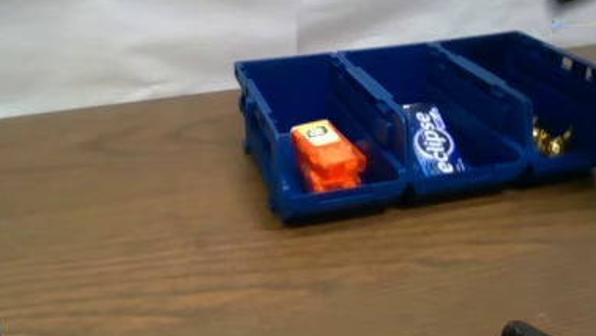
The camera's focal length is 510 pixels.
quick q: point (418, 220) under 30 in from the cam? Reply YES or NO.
YES
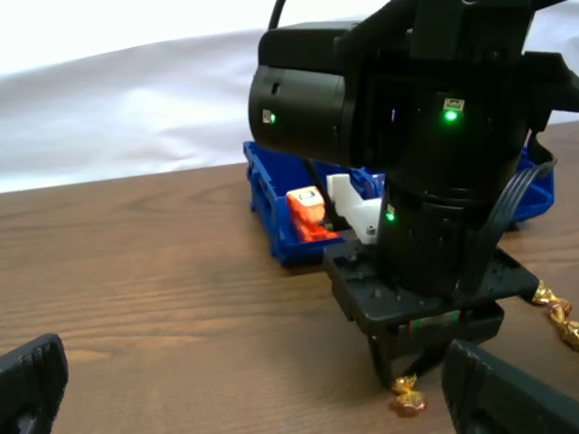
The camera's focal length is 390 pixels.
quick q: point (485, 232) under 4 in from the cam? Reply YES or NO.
NO
